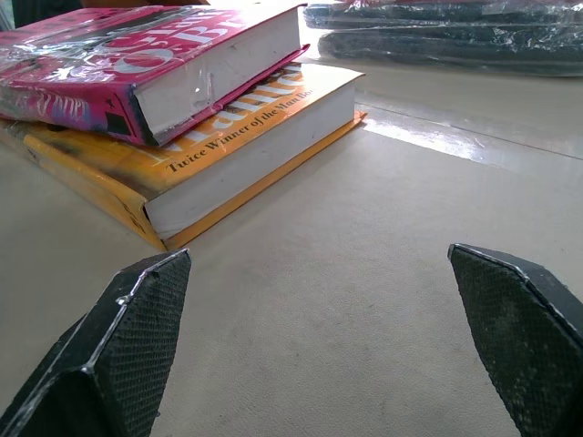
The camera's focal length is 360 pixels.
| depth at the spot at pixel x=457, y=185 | 18.5 centimeters. |
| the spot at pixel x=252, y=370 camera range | 12.5 centimeters. |
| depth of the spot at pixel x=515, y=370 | 7.1 centimeters. |
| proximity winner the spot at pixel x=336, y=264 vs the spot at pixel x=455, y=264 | The spot at pixel x=455, y=264. |
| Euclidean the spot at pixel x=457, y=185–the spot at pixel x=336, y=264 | 8.2 centimeters. |
